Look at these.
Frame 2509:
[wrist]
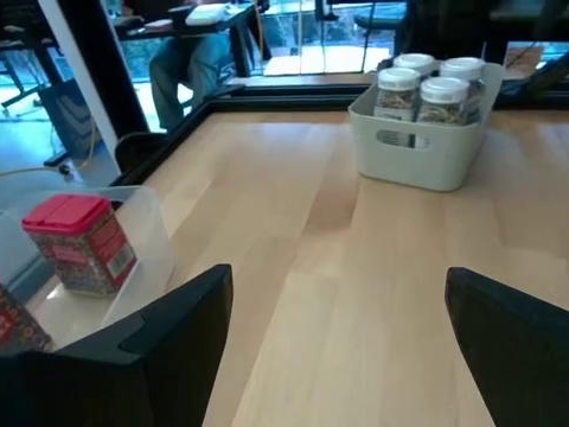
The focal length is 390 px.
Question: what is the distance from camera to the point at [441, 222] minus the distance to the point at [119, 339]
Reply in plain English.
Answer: 31.1 cm farther.

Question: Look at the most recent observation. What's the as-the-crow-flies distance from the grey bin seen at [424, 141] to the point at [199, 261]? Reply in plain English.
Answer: ~25.6 cm

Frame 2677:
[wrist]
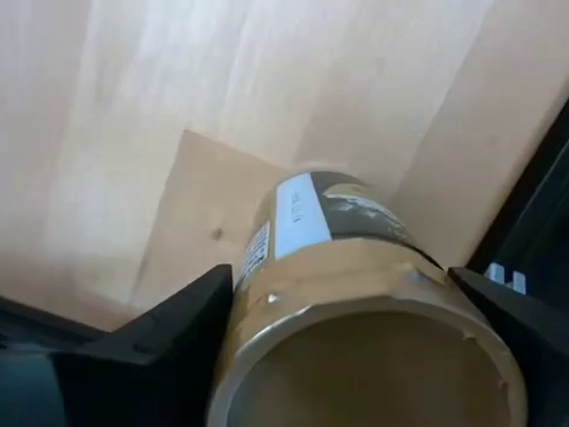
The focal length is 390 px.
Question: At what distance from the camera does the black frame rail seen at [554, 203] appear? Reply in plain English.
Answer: I'd say 16.6 cm.

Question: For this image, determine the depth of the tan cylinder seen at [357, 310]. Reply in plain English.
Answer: It's about 6.3 cm away.

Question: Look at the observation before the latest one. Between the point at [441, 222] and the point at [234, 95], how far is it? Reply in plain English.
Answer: I get 48.4 cm.

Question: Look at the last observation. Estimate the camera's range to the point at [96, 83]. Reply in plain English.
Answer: About 15.5 cm.

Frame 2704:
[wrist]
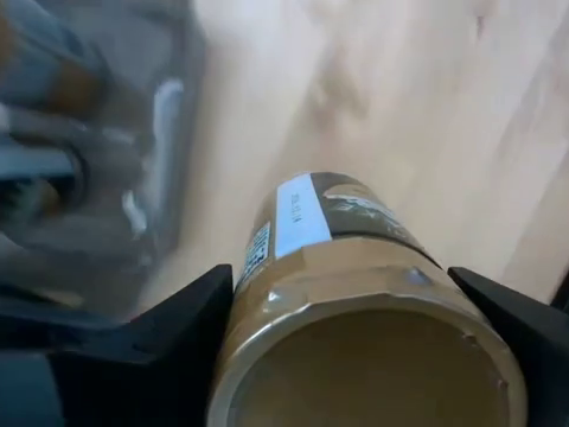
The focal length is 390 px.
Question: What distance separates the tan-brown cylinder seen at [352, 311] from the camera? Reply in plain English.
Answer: Around 6.3 cm.

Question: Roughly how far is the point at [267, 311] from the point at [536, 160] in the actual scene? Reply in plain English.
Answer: Around 28.1 cm, point to point.

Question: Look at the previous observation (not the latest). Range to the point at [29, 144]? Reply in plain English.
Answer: The point at [29, 144] sits about 16.2 cm away.

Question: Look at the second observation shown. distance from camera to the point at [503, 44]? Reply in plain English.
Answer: Approximately 15.1 cm.

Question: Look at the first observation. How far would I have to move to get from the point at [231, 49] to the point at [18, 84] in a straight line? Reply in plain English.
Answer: Around 236.6 cm, point to point.

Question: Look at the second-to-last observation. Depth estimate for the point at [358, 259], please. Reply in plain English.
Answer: Approximately 7.3 cm.

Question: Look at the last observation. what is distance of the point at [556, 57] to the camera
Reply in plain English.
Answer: 26.1 cm.

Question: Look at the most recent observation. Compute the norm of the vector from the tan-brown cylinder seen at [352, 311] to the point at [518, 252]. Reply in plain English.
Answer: The distance is about 27.2 cm.

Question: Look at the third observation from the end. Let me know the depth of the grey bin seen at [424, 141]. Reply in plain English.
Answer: Estimated at 38.5 cm.

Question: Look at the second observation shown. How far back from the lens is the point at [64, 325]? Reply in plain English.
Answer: About 18.6 cm.

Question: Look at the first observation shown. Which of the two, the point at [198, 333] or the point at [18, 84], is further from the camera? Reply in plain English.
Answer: The point at [18, 84] is further away.

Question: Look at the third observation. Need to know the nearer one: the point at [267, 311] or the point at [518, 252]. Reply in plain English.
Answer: The point at [267, 311] is closer to the camera.

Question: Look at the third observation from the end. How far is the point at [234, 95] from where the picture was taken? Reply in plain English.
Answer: The point at [234, 95] sits about 72.1 cm away.

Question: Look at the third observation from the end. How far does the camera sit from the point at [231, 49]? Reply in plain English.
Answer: It's 248.6 cm away.

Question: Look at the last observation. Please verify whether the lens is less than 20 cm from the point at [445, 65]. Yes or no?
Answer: No.

